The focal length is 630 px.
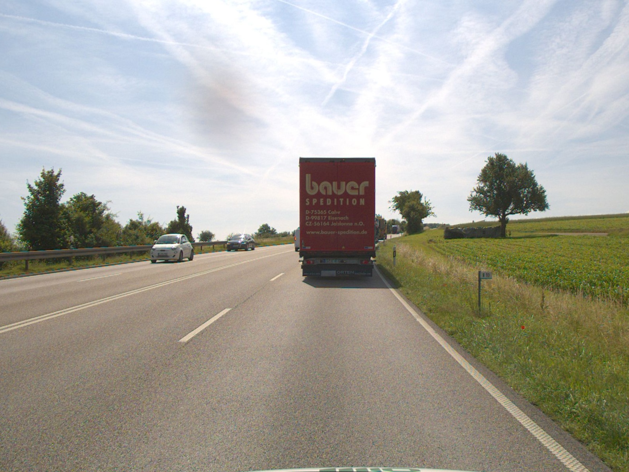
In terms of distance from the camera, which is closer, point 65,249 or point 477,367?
point 477,367

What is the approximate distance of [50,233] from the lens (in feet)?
111

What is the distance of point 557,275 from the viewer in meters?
25.4

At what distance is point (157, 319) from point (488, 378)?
686cm

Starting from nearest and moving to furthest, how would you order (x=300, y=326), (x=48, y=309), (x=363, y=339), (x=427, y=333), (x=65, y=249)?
(x=363, y=339), (x=427, y=333), (x=300, y=326), (x=48, y=309), (x=65, y=249)

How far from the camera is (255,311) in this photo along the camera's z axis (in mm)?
12645

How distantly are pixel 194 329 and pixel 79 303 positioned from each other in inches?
215

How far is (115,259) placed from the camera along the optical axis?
3619 cm

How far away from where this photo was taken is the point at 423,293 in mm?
15713

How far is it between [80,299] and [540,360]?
1154 cm

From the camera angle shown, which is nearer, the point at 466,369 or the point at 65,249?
the point at 466,369

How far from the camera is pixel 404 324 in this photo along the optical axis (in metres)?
10.9

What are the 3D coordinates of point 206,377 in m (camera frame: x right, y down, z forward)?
(-1.16, 1.44, 6.85)

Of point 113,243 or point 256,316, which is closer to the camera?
point 256,316

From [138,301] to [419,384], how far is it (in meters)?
9.74

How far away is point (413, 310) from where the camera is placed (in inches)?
503

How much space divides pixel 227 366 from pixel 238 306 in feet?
20.4

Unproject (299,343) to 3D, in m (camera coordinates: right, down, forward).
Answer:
(-0.21, 1.43, 8.86)

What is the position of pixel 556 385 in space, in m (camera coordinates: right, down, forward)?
(2.31, 1.36, 5.97)

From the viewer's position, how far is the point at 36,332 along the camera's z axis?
1016 centimetres

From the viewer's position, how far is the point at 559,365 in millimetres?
6909

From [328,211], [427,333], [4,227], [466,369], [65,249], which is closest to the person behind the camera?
[466,369]

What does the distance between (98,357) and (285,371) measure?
248cm
